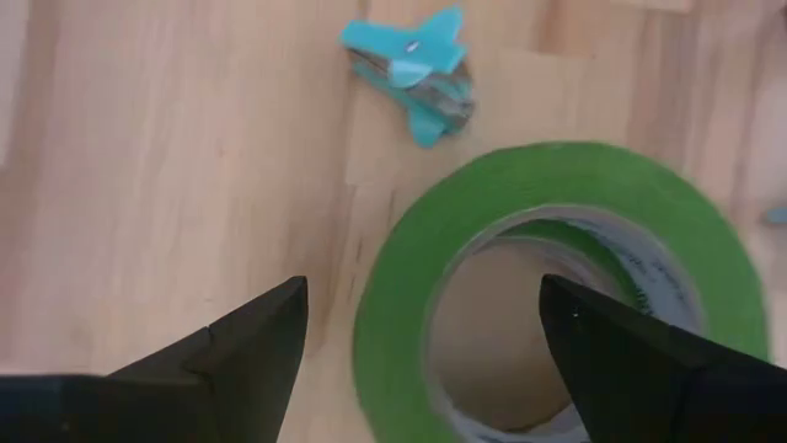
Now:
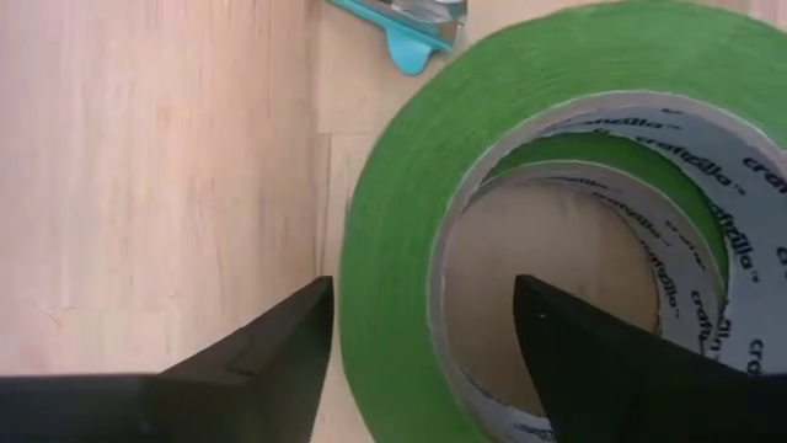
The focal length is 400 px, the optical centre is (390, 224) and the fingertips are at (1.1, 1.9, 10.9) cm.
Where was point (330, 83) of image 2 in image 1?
[358, 142]
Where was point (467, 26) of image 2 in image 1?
[474, 122]
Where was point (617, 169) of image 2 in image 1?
[578, 251]
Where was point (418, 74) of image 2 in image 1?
[429, 148]
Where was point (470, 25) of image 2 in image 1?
[475, 116]
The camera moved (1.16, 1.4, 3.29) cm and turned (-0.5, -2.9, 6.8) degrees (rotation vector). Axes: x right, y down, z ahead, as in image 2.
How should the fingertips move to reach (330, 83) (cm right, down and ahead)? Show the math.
In image 1: (358, 142)
Lens distortion: small
With the camera's turn undone = (358, 142) rotated by (0.5, 2.9, -6.8) degrees = (369, 142)
Shift in y = 142 − 83 = 59 px
Pixels from centre = 142 − 224 = -82 px
Depth = (focal length × move down − pixels from centre × move ahead) / shift = (400 × 1.4 − (-82) × 3.29) / 59 = (560 − (-269.78)) / 59 = 829.78 / 59 = 14.1 cm
Right of the camera = (x − centre x) × depth / focal length = (330 − 390) × 14.1 / 400 = -2.1 cm
Down from the camera = (y − centre y) × depth / focal length = (83 − 224) × 14.1 / 400 = -5.0 cm
Offset = (right, down, depth) − fingertips = (-2.1, -5.0, 14.1) − (1.1, 1.9, 10.9) = (-3.2, -6.9, 3.2) cm
If I closed now, would that point be between the fingertips? no
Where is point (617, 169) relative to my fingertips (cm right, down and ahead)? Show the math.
In image 1: (578, 251)
Lens distortion: small
With the camera's turn undone = (578, 251) rotated by (0.5, 2.9, -6.8) degrees = (605, 224)
Shift in y = 224 − 169 = 55 px
Pixels from centre = 224 − 224 = 0 px
Depth = (focal length × move down − pixels from centre × move ahead) / shift = (400 × 1.4 − 0 × 3.29) / 55 = (560 − 0) / 55 = 560 / 55 = 10.2 cm
Right of the camera = (x − centre x) × depth / focal length = (617 − 390) × 10.2 / 400 = 5.8 cm
Down from the camera = (y − centre y) × depth / focal length = (169 − 224) × 10.2 / 400 = -1.4 cm
Offset = (right, down, depth) − fingertips = (5.8, -1.4, 10.2) − (1.1, 1.9, 10.9) = (4.7, -3.3, -0.7) cm
If I closed now, would that point be between the fingertips? no
